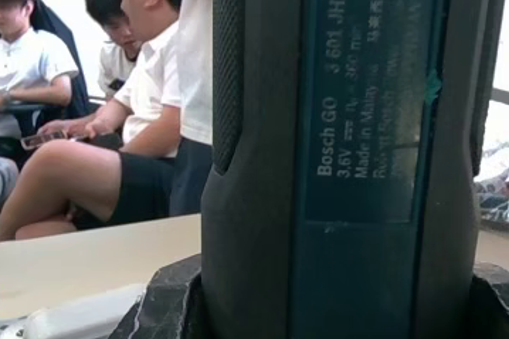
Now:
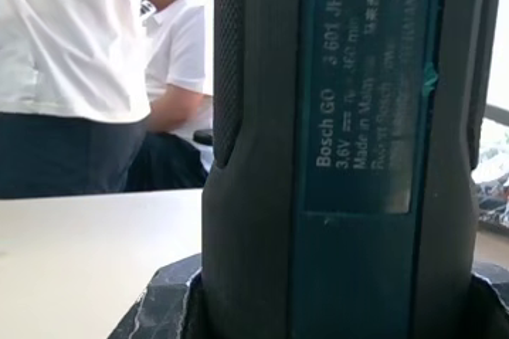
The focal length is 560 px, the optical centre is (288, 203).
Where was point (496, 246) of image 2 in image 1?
[500, 242]
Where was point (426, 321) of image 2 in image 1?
on the gripper
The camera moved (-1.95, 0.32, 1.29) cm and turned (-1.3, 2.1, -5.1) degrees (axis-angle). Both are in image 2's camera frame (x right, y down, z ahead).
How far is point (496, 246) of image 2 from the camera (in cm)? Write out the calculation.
Same point in image 1: (500, 242)
Lens distortion: small
With the camera's turn undone = (500, 242) rotated by (1.3, -2.1, 5.1) degrees = (473, 246)
Shift in x = 473 - 496 = -23 px
Pixels from centre = 473 - 288 = 185 px
Depth = (focal length · move right - pixels from centre · move ahead) / shift = (560 · (-1.95) - 185 · 1.29) / (-23) = (-1092 - 238.65) / (-23) = -1330.65 / (-23) = 57.9 cm
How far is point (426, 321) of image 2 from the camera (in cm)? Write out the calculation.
Same point in image 1: it moves with the camera, so can't triangulate
Depth by eye ≈ 6.9 cm
